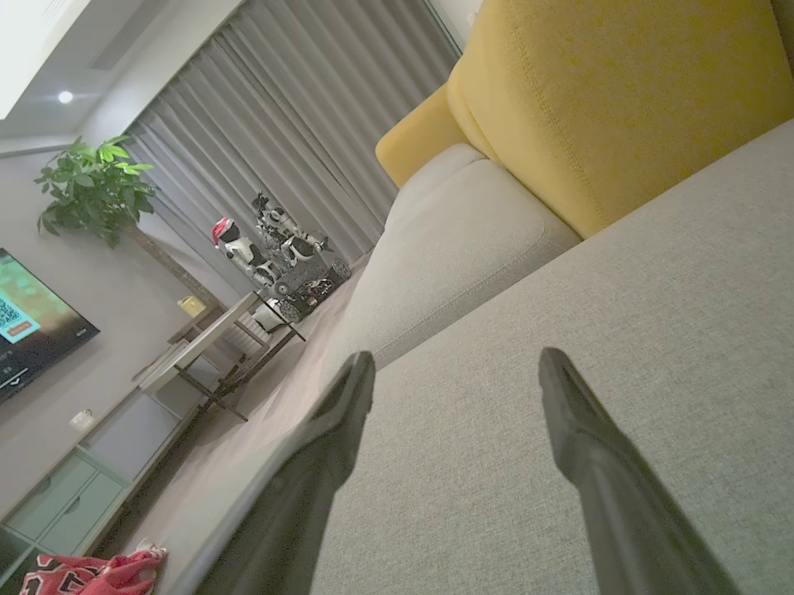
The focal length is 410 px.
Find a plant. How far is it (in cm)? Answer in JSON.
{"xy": [90, 181], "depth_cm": 279.6}
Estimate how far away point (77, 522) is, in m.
1.772
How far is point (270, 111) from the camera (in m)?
3.414
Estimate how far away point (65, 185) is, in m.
2.792
